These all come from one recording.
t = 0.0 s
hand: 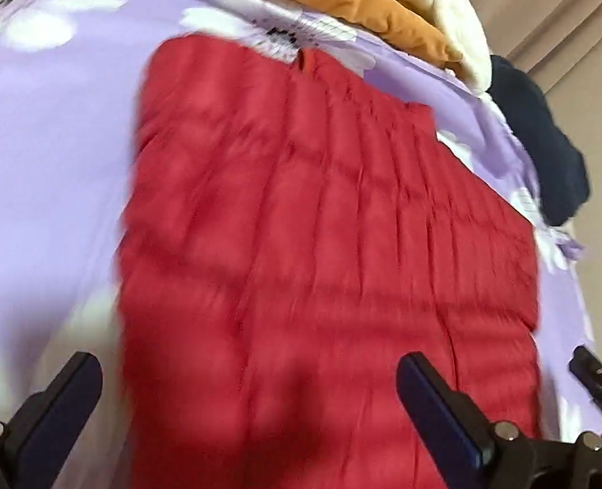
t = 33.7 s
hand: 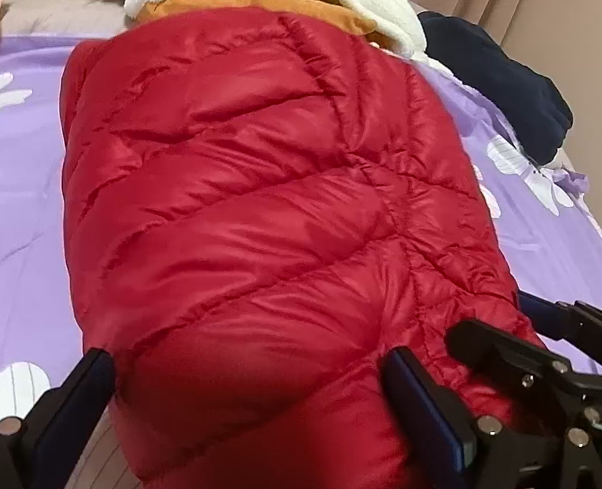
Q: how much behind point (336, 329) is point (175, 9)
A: 21.2 centimeters
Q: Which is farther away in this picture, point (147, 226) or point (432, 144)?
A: point (432, 144)
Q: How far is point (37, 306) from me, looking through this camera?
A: 15.9 centimeters
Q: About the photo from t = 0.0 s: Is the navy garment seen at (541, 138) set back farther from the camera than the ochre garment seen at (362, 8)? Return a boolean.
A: true
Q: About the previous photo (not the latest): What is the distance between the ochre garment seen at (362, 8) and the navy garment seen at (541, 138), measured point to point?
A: 40.2 centimeters
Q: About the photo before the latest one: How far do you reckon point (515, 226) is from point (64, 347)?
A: 49.1 centimeters
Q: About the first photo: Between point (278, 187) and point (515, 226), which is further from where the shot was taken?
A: point (515, 226)
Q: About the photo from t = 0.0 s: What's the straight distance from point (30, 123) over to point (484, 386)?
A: 38.3 centimeters
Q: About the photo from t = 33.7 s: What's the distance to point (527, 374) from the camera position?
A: 10.1 centimeters
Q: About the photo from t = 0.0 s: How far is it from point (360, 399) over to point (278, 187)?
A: 13.4 centimeters
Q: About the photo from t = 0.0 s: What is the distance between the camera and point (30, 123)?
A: 17.2 centimeters
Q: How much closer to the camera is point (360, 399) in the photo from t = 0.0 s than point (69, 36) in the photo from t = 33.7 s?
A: 15.1 centimeters
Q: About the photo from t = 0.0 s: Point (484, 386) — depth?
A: 24.5 centimeters
